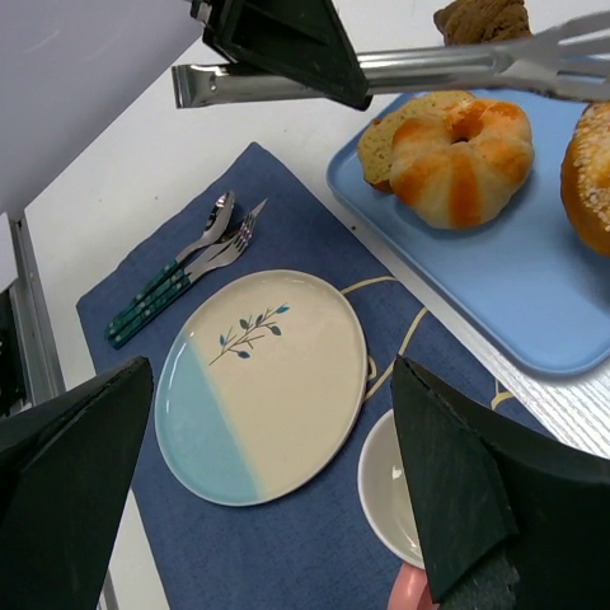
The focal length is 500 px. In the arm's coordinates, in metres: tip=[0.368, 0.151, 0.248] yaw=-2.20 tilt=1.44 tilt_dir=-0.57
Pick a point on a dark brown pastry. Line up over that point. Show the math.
Dark brown pastry: at (483, 18)
Spot straight below the gripper: (441, 497)
Gap right in the image ≈ 0.105 m
Gap up in the image ≈ 0.365 m
Image right, in the arm's axes = (cos(yaw), sin(yaw)) = (cos(-2.20), sin(-2.20)) = (-0.589, -0.808)
Image up, in the arm's axes = (-sin(yaw), cos(yaw)) = (0.808, -0.589)
Move = gap right × image right + gap up × image up = 0.105 × (-0.589, -0.808) + 0.365 × (0.808, -0.589) = (0.233, -0.300) m
Target = tip + move = (0.368, 0.151) + (0.233, -0.300) = (0.601, -0.149) m
Distance to move = √(0.233² + (-0.300)²) = 0.380 m
Lined up already (within 0.02 m)? 0.380 ≥ 0.02, so no
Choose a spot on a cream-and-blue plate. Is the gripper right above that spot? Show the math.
Cream-and-blue plate: at (267, 381)
Spot straight below the gripper: (441, 497)
Gap right in the image ≈ -0.131 m
Gap up in the image ≈ 0.105 m
Image right, in the arm's axes = (cos(yaw), sin(yaw)) = (cos(-2.20), sin(-2.20)) = (-0.589, -0.808)
Image up, in the arm's axes = (-sin(yaw), cos(yaw)) = (0.808, -0.589)
Move = gap right × image right + gap up × image up = -0.131 × (-0.589, -0.808) + 0.105 × (0.808, -0.589) = (0.162, 0.044) m
Target = tip + move = (0.368, 0.151) + (0.162, 0.044) = (0.530, 0.195) m
Distance to move = √(0.162² + 0.044²) = 0.168 m
Lined up (within 0.02 m)? 0.168 ≥ 0.02, so no
